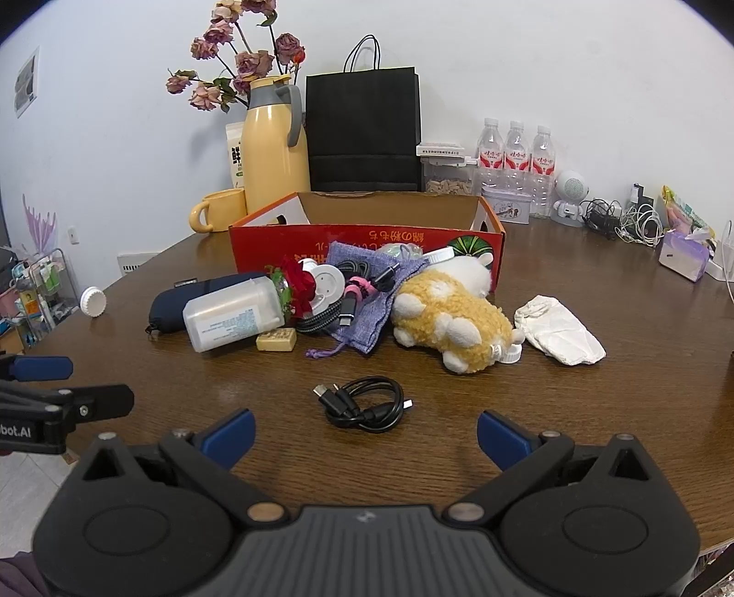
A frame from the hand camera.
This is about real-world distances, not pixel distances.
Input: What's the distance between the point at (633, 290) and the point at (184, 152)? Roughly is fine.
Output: 119 centimetres.
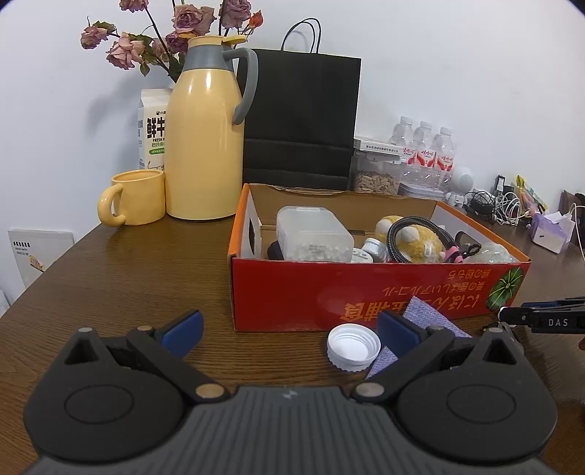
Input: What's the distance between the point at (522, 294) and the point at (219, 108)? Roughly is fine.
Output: 54 centimetres.
